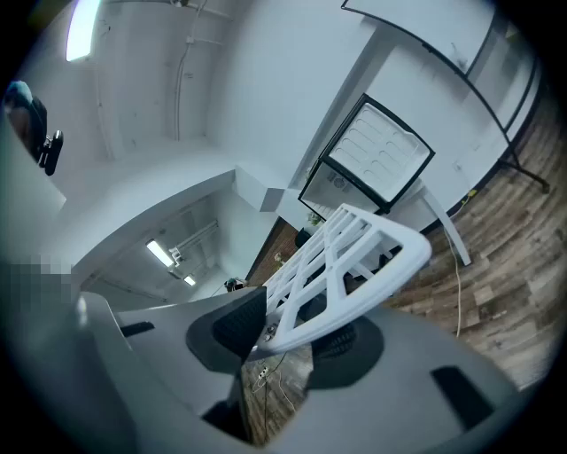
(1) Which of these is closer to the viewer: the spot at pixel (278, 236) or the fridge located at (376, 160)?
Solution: the fridge located at (376, 160)
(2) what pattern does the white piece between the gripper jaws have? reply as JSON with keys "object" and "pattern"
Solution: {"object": "white piece in gripper", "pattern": "open grid with cutouts"}
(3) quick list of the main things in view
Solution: gripper jaws, white lattice piece, black-framed white box, ceiling lights, cable
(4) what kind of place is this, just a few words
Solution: indoor room with white walls
